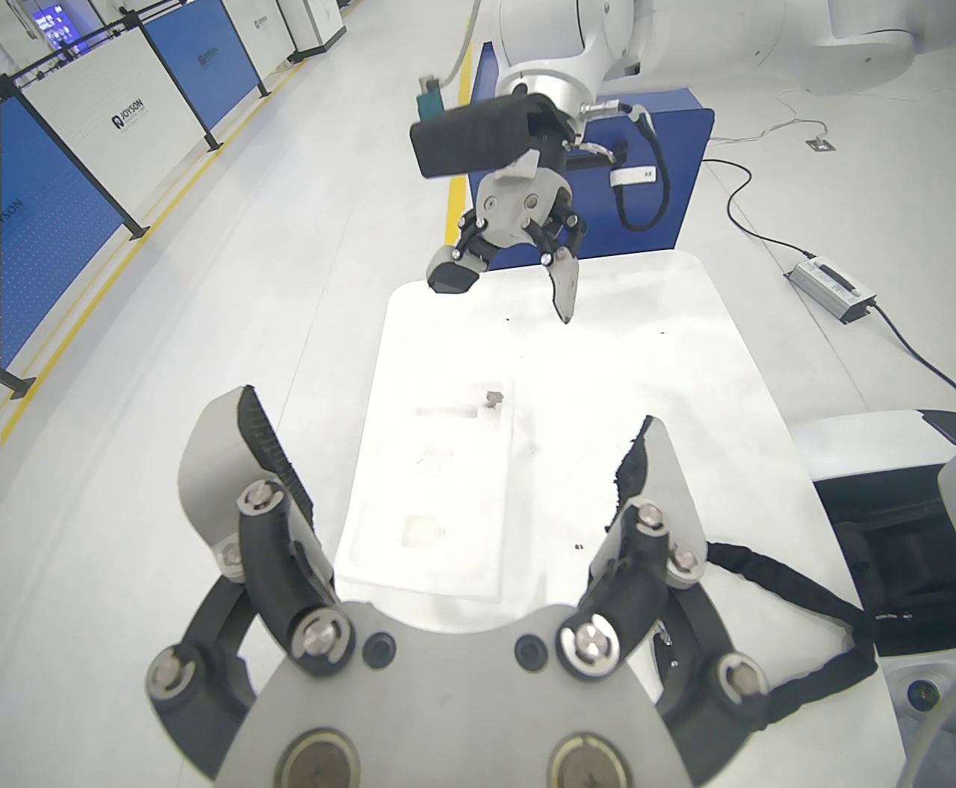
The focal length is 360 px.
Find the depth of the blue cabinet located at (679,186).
around 615 mm
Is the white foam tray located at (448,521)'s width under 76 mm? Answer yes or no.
no
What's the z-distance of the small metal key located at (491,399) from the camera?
around 522 mm
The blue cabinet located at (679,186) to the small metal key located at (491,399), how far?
around 523 mm
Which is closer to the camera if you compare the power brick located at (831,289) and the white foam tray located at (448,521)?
the white foam tray
